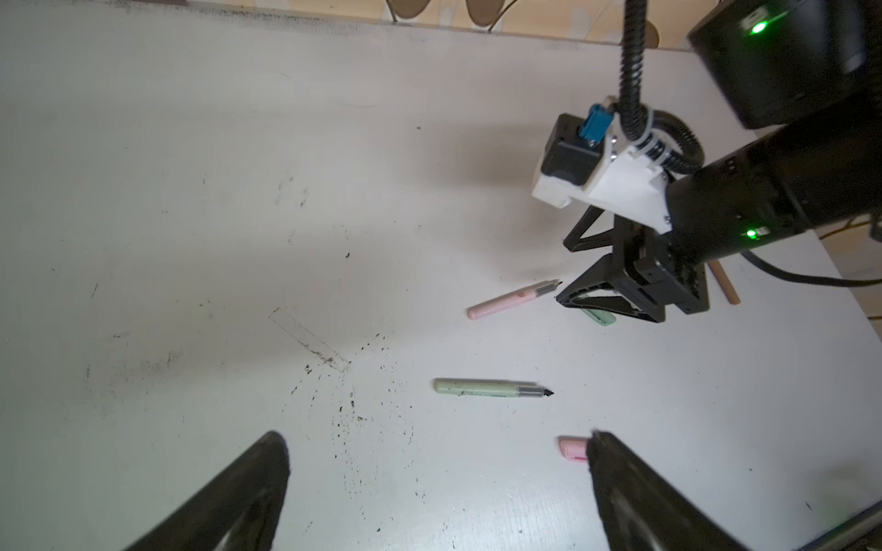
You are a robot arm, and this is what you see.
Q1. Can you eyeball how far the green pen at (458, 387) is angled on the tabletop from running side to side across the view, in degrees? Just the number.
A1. 1

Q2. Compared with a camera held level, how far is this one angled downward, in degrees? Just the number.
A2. 66

